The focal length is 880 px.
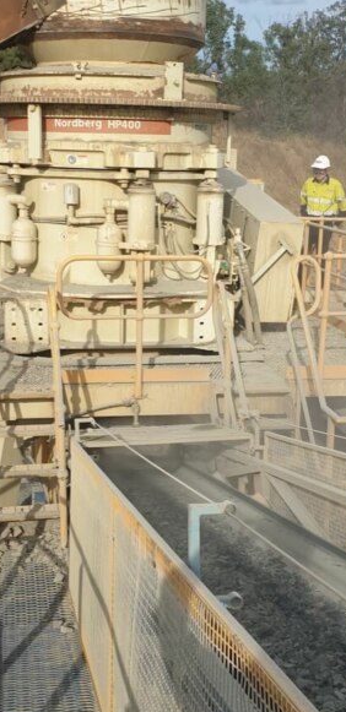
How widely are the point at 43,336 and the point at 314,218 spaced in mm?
4650

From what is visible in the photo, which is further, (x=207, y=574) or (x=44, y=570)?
(x=44, y=570)

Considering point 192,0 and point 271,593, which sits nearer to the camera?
point 271,593

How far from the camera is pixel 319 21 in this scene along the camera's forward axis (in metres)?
44.7

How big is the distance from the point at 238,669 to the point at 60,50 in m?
6.99

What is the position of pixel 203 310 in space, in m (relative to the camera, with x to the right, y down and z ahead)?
(0.25, -0.38, 7.39)

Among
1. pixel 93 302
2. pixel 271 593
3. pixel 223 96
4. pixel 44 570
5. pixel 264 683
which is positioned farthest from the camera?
pixel 223 96

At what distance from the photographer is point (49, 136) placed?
8.25 meters

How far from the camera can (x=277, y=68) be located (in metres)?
41.6

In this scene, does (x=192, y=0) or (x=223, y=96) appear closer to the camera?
(x=192, y=0)

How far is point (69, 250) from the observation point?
333 inches

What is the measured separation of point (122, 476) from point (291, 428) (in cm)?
155

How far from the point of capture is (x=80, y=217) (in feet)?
27.3

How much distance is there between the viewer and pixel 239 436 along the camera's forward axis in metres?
6.62

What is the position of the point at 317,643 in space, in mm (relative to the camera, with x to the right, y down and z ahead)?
(689, 1380, 4230)

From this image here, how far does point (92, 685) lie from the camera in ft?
16.1

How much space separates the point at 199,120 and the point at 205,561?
15.5 feet

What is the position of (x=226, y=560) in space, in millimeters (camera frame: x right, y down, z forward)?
(333, 1283, 5520)

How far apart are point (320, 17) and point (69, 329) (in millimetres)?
41144

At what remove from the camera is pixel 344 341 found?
9.84m

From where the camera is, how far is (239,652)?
102 inches

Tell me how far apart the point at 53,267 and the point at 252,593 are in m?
4.45

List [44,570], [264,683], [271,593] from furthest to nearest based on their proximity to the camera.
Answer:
[44,570] > [271,593] > [264,683]
